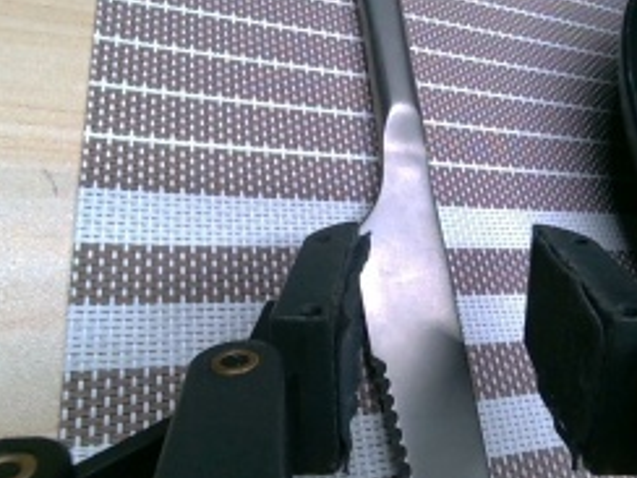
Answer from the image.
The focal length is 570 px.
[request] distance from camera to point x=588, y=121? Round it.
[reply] About 0.16 m.
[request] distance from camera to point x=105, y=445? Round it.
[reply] About 0.09 m.
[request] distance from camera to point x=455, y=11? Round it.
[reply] About 0.17 m.
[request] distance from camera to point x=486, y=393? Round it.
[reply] About 0.11 m.
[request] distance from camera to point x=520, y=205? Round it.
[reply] About 0.14 m.
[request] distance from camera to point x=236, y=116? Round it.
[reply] About 0.13 m.
